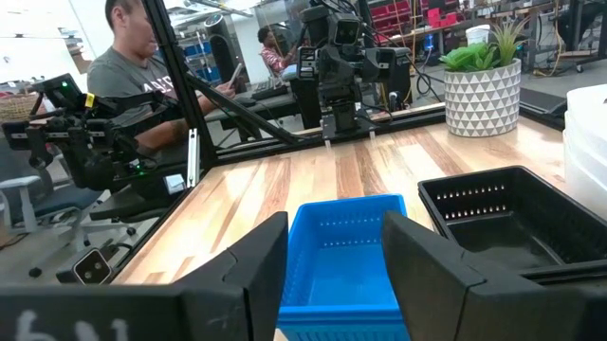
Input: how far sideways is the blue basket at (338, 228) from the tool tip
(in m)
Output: It comes to 0.028 m right.
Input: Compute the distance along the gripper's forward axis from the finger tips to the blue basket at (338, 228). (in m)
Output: 0.211 m more.
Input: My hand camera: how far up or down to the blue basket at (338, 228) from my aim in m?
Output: 0.129 m down.
